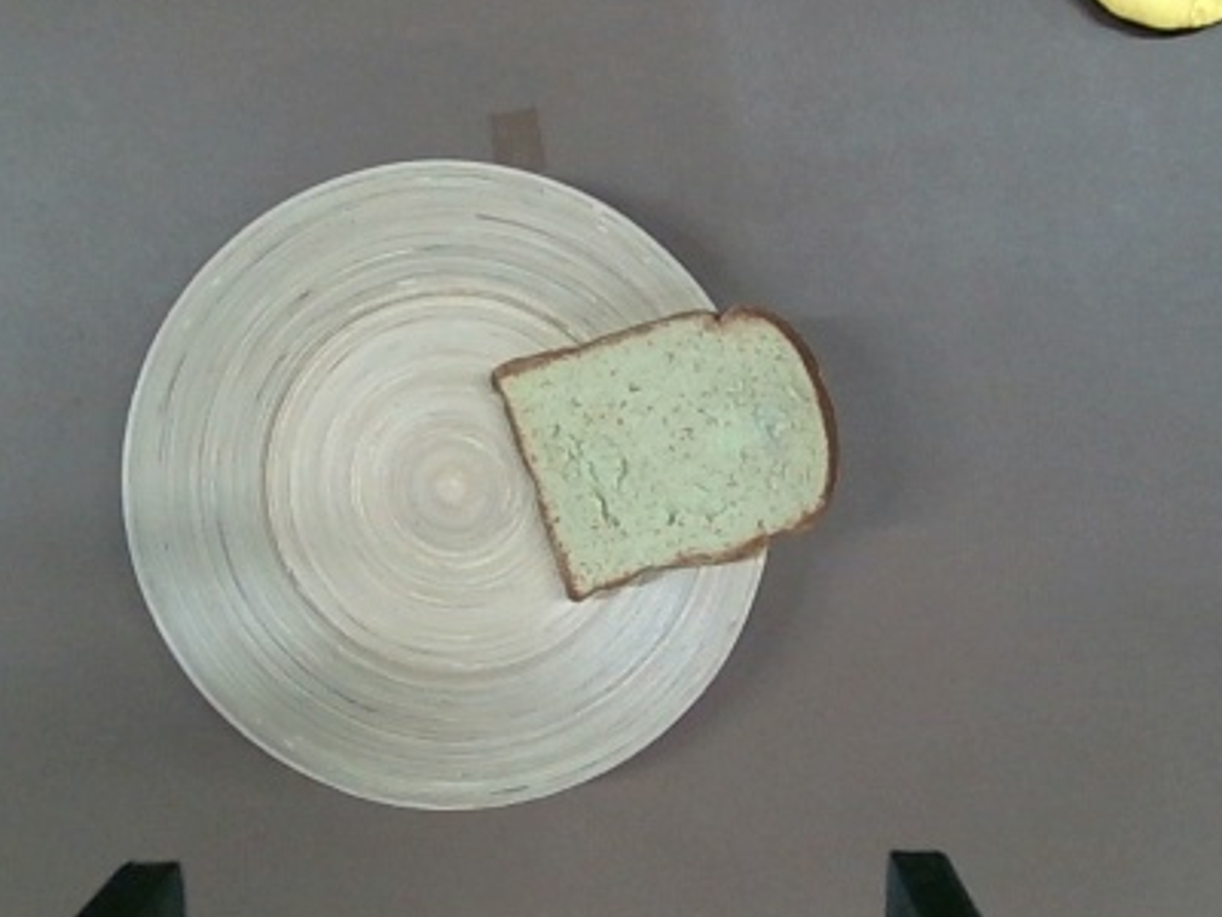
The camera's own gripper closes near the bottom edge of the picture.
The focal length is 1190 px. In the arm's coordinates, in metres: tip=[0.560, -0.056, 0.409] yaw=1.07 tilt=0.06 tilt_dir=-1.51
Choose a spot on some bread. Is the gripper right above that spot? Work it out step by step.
Bread: at (679, 447)
Where the gripper would land: (635, 473)
Offset right in the image ≈ 0.020 m
Offset up in the image ≈ 0.013 m
Image right, in the arm's axes = (cos(yaw), sin(yaw)) = (cos(1.07), sin(1.07)) = (0.480, 0.877)
Image up, in the arm's axes = (-sin(yaw), cos(yaw)) = (-0.877, 0.480)
Move = offset right × image right + offset up × image up = 0.020 × (0.480, 0.877) + 0.013 × (-0.877, 0.480) = (-0.002, 0.024) m
Target = tip + move = (0.560, -0.056) + (-0.002, 0.024) = (0.558, -0.032) m
Distance to move = √((-0.002)² + 0.024²) = 0.024 m
Lined up (within 0.02 m)? 0.024 ≥ 0.02, so no
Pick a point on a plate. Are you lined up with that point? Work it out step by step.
Plate: at (334, 524)
Where the gripper would land: (635, 473)
Offset right in the image ≈ -0.148 m
Offset up in the image ≈ -0.028 m
Image right, in the arm's axes = (cos(yaw), sin(yaw)) = (cos(1.07), sin(1.07)) = (0.480, 0.877)
Image up, in the arm's axes = (-sin(yaw), cos(yaw)) = (-0.877, 0.480)
Move = offset right × image right + offset up × image up = -0.148 × (0.480, 0.877) + (-0.028) × (-0.877, 0.480) = (-0.046, -0.143) m
Target = tip + move = (0.560, -0.056) + (-0.046, -0.143) = (0.514, -0.199) m
Distance to move = √((-0.046)² + (-0.143)²) = 0.150 m
Lined up (within 0.02 m)? 0.150 ≥ 0.02, so no
